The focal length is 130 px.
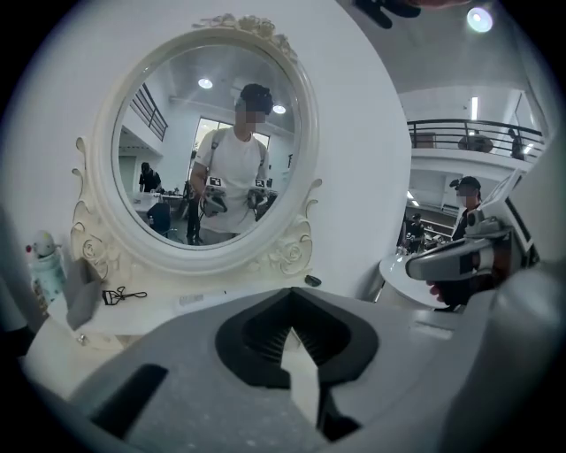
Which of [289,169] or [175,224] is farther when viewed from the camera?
[289,169]

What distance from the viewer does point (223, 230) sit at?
0.32 m

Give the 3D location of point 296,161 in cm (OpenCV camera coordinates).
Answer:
(2.7, -17.3, 34.7)

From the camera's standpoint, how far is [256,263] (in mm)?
346

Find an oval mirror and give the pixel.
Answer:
(217, 147)

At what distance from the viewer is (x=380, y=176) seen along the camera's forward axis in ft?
2.18

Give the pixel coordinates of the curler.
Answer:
[120, 295]

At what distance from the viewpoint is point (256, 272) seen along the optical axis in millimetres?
351

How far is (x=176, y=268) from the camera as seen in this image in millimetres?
232

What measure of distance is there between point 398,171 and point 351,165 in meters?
0.76

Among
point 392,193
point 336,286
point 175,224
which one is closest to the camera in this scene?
point 175,224

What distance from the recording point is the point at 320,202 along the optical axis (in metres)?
0.44

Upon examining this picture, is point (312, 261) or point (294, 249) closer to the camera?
point (294, 249)

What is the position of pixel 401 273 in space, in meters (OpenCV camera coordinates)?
(0.853, 0.367, 0.777)

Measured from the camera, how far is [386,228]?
909mm

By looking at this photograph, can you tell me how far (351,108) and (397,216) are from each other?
3.491ft

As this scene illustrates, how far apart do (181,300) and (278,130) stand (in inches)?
18.59

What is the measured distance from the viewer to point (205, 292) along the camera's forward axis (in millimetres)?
254

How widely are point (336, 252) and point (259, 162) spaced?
19.00 inches
